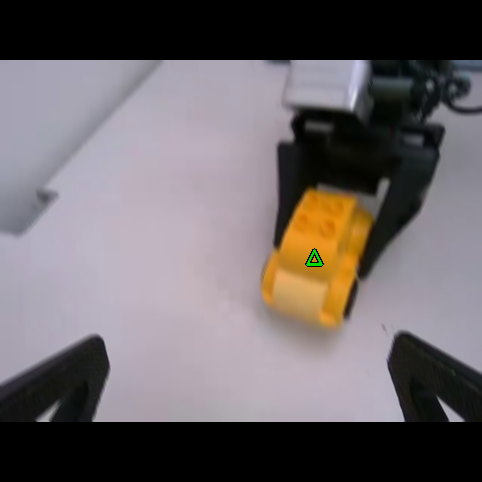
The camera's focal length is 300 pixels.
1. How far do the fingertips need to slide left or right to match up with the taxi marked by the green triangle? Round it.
4 cm to the right.
